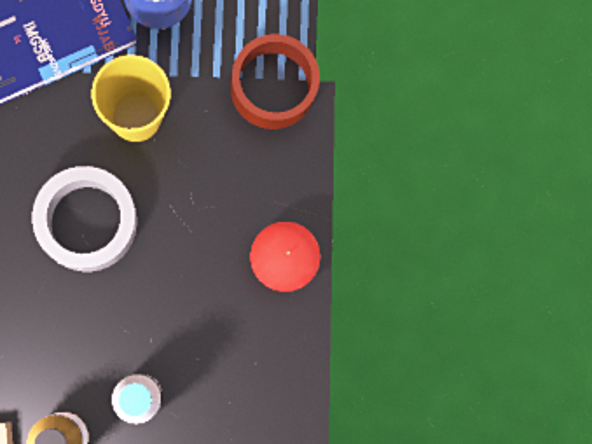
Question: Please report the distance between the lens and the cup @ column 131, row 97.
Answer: 1.27 meters.

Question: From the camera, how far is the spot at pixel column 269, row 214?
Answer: 1.28 meters.

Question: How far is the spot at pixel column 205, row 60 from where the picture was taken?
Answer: 1.29 meters.

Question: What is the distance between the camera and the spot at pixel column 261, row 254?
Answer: 1.21 meters.

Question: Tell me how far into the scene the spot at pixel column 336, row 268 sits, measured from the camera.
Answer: 2.09 meters.

